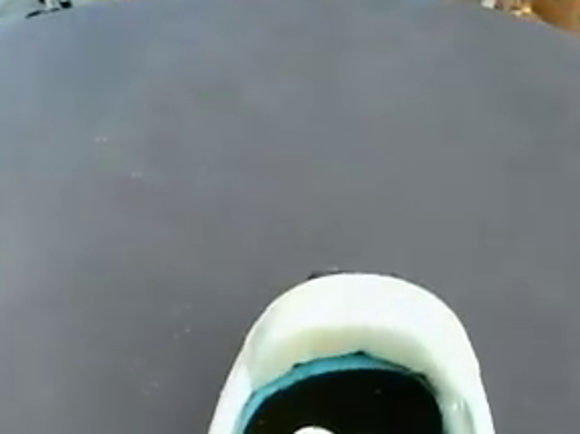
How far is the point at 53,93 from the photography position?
313 mm

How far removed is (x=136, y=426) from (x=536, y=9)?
208.5cm

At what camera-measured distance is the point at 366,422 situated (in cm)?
11.0

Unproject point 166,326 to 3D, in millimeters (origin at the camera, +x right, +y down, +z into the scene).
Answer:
(-63, 54, 206)

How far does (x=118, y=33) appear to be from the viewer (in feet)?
1.13

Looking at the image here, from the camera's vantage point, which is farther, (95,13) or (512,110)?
(95,13)

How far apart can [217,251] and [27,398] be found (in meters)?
0.14

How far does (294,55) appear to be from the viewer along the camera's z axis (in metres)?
0.30

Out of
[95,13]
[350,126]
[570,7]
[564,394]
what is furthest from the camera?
[570,7]

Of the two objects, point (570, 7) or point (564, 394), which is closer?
point (564, 394)

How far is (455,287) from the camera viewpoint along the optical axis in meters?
0.20

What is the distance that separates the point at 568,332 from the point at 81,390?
0.854ft

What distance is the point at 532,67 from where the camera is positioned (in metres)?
0.28

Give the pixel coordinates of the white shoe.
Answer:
(453, 396)

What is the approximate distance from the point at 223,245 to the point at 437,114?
158 mm

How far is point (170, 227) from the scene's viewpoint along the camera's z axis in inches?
9.25

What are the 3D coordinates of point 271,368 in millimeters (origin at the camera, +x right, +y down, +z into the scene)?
(-5, 44, 120)

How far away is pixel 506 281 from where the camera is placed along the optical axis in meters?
0.20
